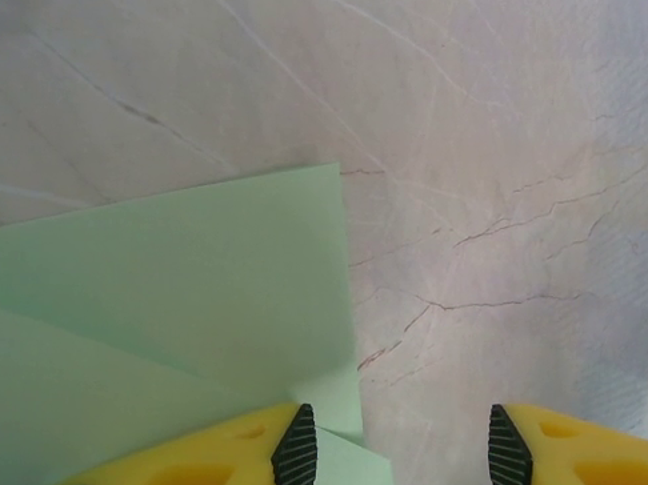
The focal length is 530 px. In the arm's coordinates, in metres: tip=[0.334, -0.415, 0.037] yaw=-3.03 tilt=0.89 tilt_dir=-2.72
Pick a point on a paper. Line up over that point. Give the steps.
Paper: pixel (215, 283)
Going straight down, the gripper lands at: (331, 396)
Gap right in the image ≈ -0.023 m
Gap up in the image ≈ 0.030 m
Image right, in the arm's axes = (cos(yaw), sin(yaw)) = (cos(-3.03), sin(-3.03)) = (-0.994, -0.111)
Image up, in the arm's axes = (-sin(yaw), cos(yaw)) = (0.111, -0.994)
Move = gap right * image right + gap up * image up = -0.023 * (-0.994, -0.111) + 0.030 * (0.111, -0.994) = (0.026, -0.027) m
New position = tip + move = (0.334, -0.415) + (0.026, -0.027) = (0.360, -0.442) m
Distance to move = sqrt(0.026^2 + (-0.027)^2) = 0.037 m
Lined up before moving (within 0.02 m)? 0.037 >= 0.02, so no
